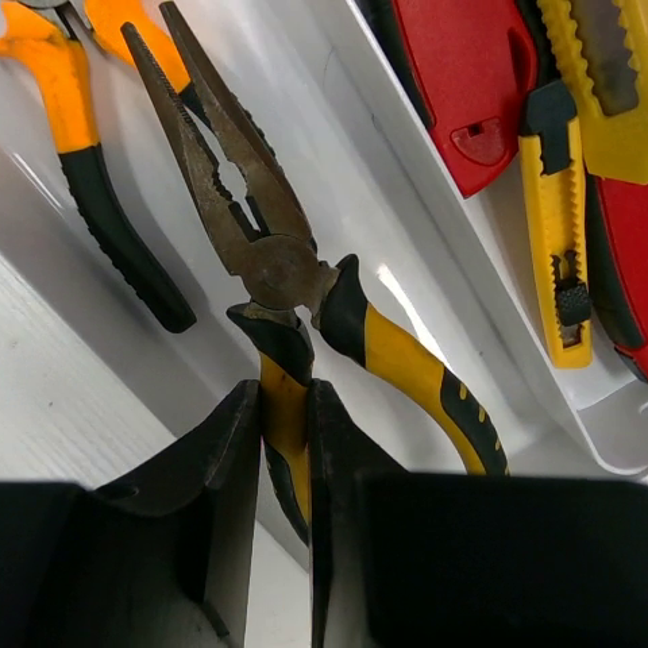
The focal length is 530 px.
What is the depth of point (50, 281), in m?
0.165
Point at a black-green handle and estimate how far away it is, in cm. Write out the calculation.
Position in the image: (85, 172)
Opposite edges: (74, 151), (175, 332)
Span in pixels = sqrt((175 - 74)^2 + (332 - 151)^2) = 207 px
Physical span ≈ 5.8 cm
Depth = focal length * physical span / span in pixels = 530 * 5.8 / 207 = 14.9 cm
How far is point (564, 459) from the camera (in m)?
0.187
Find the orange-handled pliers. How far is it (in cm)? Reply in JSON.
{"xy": [41, 39], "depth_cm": 12.9}
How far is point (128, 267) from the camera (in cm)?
15.2
